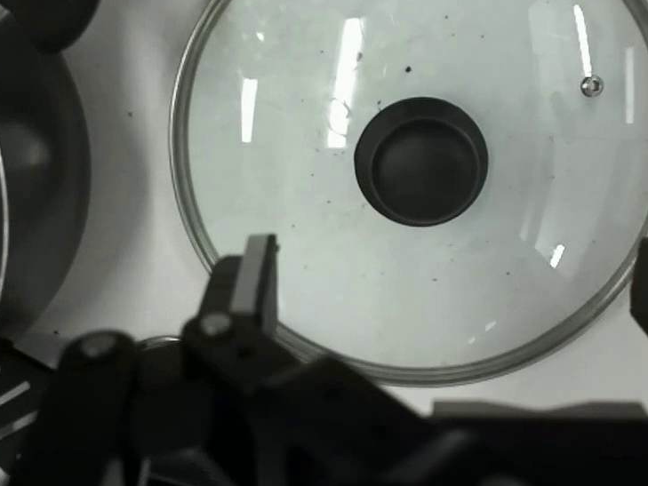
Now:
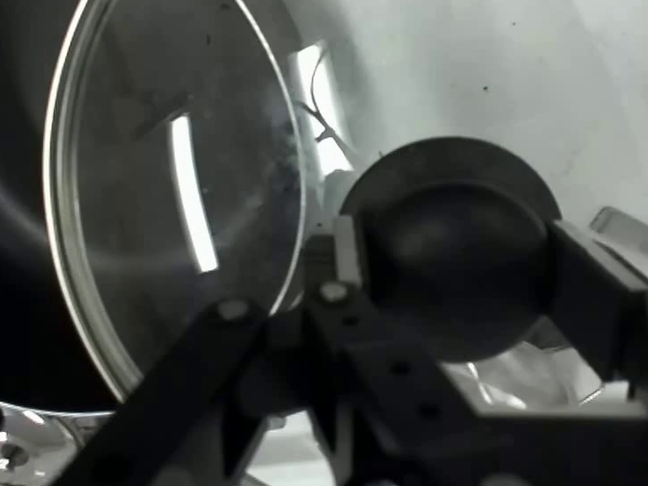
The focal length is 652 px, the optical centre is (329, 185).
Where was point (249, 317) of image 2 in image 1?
on the gripper
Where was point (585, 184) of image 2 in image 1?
hidden
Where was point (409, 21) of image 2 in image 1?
[206, 184]
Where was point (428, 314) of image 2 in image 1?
moved
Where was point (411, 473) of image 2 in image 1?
on the gripper
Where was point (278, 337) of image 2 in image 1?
on the gripper
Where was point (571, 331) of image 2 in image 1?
on the gripper
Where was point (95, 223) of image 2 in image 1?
out of view
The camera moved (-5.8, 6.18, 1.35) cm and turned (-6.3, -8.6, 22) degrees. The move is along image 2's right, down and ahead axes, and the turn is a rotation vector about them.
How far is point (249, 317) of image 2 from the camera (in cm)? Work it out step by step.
In image 1: it moves with the camera, so can't triangulate
Depth ≈ 11.5 cm
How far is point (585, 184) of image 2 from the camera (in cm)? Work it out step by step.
In image 1: hidden, so can't triangulate
Depth ≈ 35.9 cm
